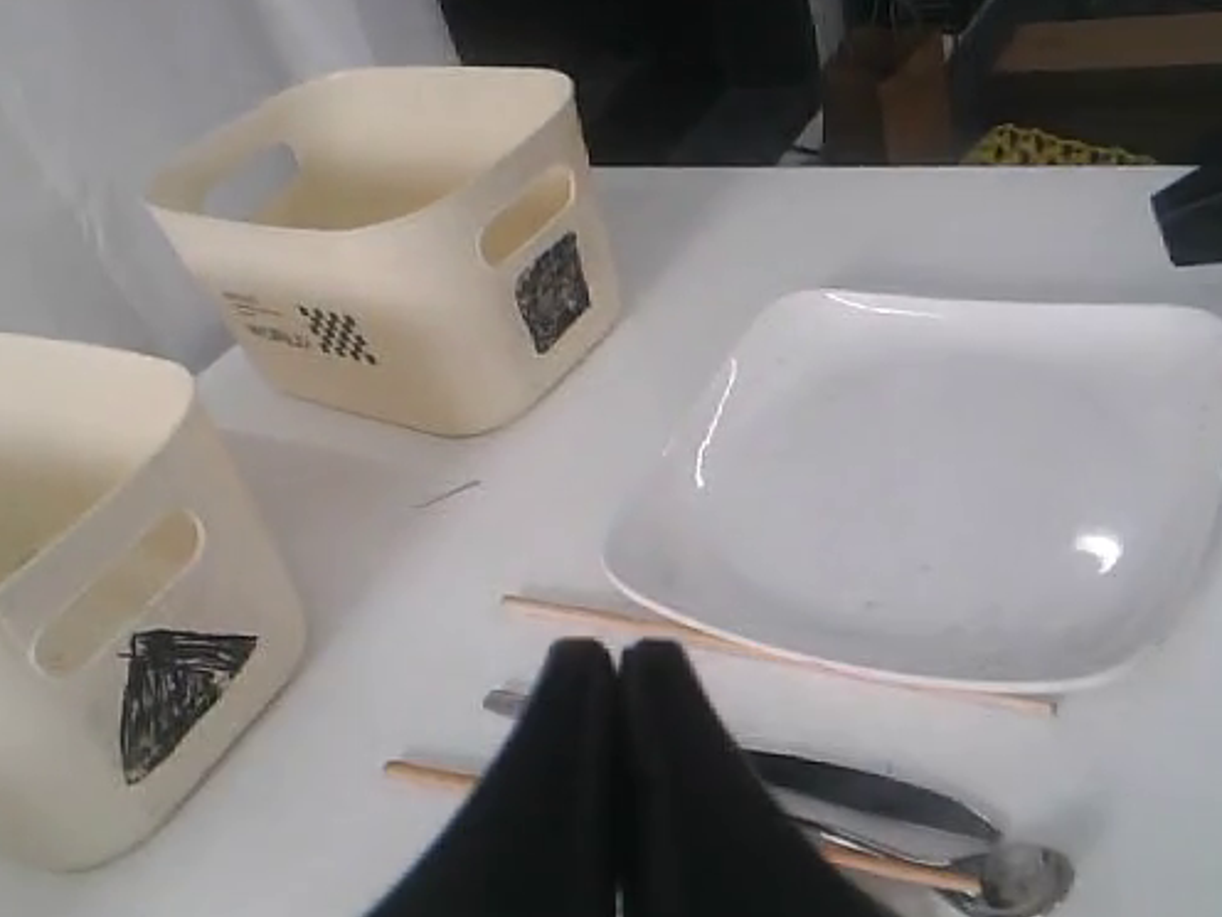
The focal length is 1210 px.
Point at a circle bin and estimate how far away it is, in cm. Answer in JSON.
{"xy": [57, 617], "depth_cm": 45.0}
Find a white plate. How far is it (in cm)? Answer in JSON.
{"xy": [912, 489], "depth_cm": 53.9}
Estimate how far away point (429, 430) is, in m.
0.67
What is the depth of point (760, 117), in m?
2.51
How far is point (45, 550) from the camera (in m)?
0.42
